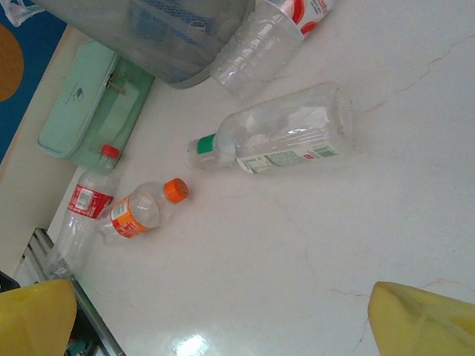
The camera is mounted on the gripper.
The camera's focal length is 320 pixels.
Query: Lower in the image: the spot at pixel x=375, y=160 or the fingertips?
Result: the fingertips
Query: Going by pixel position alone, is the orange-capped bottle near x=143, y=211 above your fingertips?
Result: yes
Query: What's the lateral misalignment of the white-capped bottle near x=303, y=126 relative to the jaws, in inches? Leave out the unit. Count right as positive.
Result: +3.0
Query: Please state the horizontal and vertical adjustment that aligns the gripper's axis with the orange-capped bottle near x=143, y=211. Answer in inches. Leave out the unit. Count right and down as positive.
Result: -4.1, +5.9
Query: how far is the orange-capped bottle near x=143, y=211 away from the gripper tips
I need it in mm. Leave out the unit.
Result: 341
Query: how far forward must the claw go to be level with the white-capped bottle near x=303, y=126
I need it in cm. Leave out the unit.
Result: 21.8
